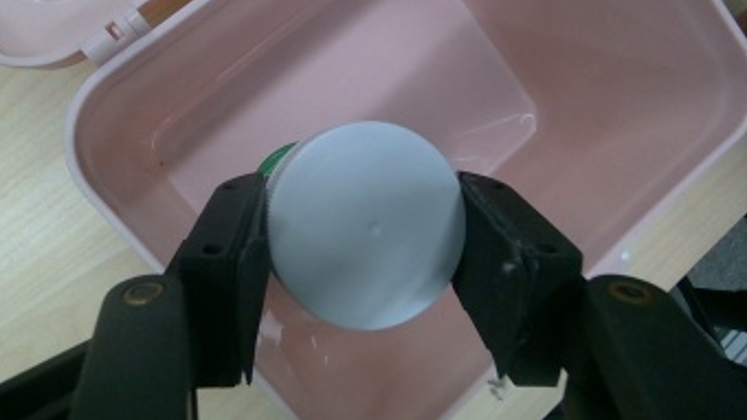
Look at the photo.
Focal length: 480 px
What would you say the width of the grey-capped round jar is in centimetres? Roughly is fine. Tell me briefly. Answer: About 4 cm, judging by the image.
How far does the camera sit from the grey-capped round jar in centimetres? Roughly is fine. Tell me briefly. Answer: I'd say 9 cm.
